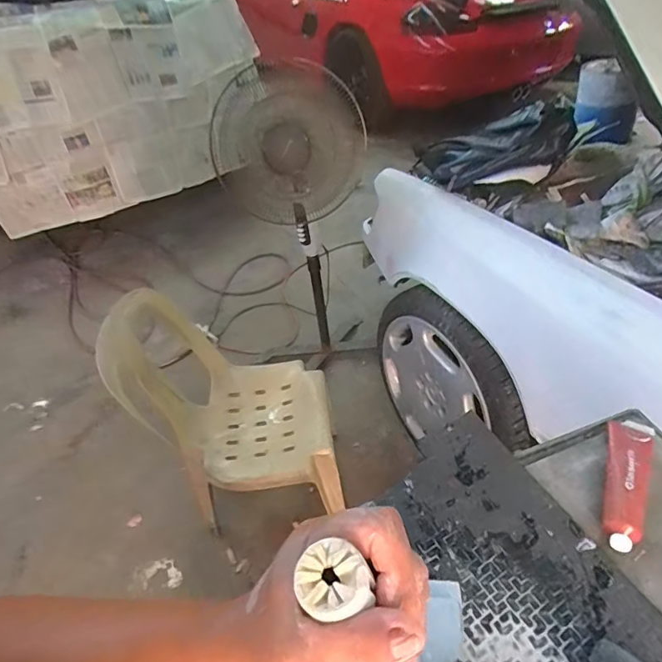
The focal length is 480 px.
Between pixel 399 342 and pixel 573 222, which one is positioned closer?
pixel 573 222

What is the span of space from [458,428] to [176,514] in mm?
1403

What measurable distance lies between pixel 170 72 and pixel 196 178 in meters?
0.53

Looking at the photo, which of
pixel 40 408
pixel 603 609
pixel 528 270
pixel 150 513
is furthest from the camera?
pixel 40 408

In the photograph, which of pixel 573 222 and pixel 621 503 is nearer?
pixel 621 503

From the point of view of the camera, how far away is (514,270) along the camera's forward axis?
3.642 feet

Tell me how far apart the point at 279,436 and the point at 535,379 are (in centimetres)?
66.1

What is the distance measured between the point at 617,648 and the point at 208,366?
3.839 feet

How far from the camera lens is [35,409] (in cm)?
194.5

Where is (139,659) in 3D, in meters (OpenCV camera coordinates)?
(-0.105, 0.180, 0.261)

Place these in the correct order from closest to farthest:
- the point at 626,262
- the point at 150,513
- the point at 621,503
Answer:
the point at 621,503
the point at 626,262
the point at 150,513

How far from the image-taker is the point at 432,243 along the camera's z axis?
1.27 meters

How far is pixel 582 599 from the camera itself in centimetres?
46.9

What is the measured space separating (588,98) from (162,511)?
1.85 meters

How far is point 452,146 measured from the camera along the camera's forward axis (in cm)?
134.0

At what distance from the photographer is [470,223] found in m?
1.18

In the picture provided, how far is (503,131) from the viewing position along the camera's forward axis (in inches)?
47.62

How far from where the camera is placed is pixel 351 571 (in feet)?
0.68

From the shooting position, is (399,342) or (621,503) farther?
(399,342)

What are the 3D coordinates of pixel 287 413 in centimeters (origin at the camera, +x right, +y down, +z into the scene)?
(-12.2, 23.1, 133.3)

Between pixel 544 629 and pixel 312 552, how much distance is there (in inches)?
14.48

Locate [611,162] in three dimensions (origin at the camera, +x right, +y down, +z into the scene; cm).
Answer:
(64.2, -38.4, 110.7)

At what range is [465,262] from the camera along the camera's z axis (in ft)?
3.90
